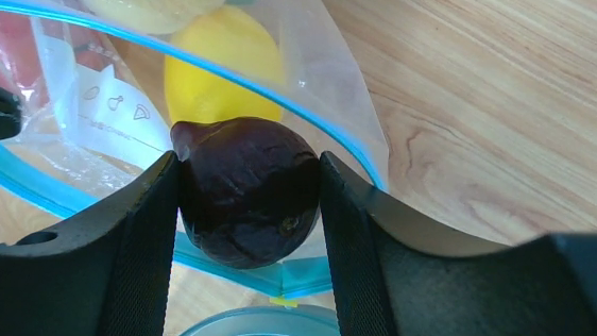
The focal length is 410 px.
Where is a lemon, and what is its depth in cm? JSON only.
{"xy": [212, 102], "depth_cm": 17.7}
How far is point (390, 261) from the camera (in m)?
0.07
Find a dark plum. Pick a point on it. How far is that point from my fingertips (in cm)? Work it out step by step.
Where the fingertips would meet: pixel (251, 167), depth ≈ 14.9 cm
Dark plum: pixel (251, 182), depth ≈ 12.4 cm
Ahead = object depth - fingertip depth = 12.4 - 14.9 = -2.5 cm
Right of the fingertips ≈ 0.0 cm
Down from the fingertips ≈ 0.1 cm
Straight-line distance = √(ahead² + right² + down²) = √((-2.5)² + 0.0² + 0.1²) = 2.5 cm
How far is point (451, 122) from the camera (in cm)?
22.1
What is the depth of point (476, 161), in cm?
21.7
